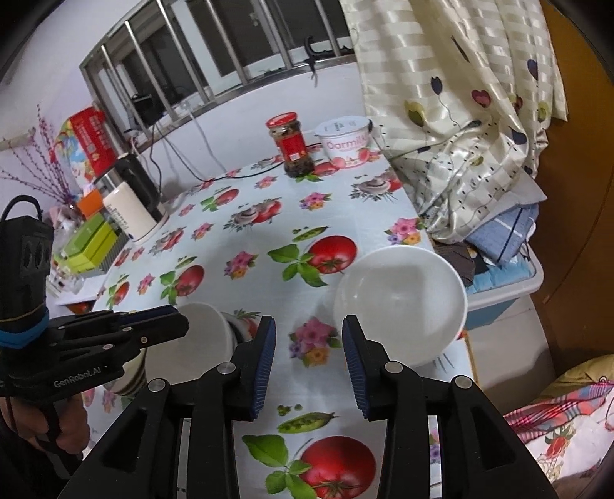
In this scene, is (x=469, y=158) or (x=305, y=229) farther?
(x=469, y=158)

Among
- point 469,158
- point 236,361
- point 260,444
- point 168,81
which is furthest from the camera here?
point 168,81

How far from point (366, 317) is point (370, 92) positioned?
0.57 metres

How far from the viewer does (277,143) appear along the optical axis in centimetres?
44.3

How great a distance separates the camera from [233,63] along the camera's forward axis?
22.12 inches

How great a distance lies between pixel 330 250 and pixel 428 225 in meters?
0.33

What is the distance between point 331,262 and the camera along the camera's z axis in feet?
0.99

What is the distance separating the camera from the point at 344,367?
0.21 m

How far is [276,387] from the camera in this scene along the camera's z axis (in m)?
0.21

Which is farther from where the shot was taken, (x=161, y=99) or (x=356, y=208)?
(x=161, y=99)

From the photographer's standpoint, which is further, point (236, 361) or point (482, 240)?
point (482, 240)

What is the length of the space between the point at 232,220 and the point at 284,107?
406mm

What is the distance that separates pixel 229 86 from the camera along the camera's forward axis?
0.62 meters

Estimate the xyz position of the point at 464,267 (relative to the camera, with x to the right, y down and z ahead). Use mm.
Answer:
(409, 42, 518)

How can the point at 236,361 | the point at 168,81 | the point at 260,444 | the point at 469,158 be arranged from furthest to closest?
the point at 168,81, the point at 469,158, the point at 260,444, the point at 236,361

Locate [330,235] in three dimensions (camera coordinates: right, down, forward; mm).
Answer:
(33, -20, 337)

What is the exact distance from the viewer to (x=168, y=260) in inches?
17.21

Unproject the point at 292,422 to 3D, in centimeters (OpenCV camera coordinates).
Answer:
(-1.4, 16.2, 17.9)

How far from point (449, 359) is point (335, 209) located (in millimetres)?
275

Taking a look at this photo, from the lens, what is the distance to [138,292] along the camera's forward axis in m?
0.40

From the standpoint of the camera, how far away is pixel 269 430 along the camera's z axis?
6.98 inches

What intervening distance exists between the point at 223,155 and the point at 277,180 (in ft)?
1.13

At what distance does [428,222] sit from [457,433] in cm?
54.6
